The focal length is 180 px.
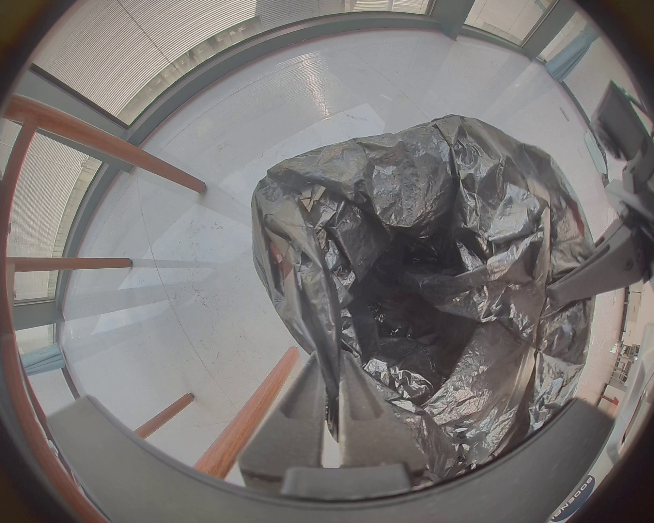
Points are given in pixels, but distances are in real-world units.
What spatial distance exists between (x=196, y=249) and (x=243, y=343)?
21.2 cm

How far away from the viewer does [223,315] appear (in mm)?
308

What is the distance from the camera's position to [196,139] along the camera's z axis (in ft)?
1.008

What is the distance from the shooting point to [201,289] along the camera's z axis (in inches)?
12.18

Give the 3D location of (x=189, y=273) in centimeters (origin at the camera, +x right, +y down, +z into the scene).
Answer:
(-28.4, 2.4, 31.0)

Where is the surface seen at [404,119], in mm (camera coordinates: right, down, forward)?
(171, -316, 304)

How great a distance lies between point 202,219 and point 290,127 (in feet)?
0.858

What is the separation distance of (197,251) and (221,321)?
14.8 centimetres

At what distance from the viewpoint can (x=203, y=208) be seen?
1.014 ft

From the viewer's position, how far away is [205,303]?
30.9 cm

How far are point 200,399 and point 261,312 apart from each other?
318 mm

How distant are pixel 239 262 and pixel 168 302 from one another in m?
0.217

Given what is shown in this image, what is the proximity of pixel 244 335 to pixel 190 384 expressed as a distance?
0.241m

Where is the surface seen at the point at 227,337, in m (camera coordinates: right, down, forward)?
(-0.198, 0.151, 0.308)

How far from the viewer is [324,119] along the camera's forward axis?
1.003 ft

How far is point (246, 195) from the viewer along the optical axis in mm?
309

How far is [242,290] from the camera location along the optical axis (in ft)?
1.010

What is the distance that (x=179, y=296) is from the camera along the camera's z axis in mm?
310
